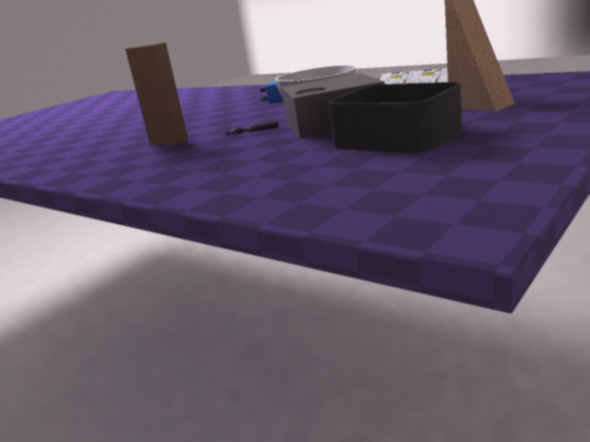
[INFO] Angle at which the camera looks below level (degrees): 22
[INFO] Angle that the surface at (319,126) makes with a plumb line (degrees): 0
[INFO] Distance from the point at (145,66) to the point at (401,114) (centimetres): 42.6
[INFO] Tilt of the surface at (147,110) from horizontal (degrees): 90
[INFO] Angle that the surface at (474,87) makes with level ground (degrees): 90
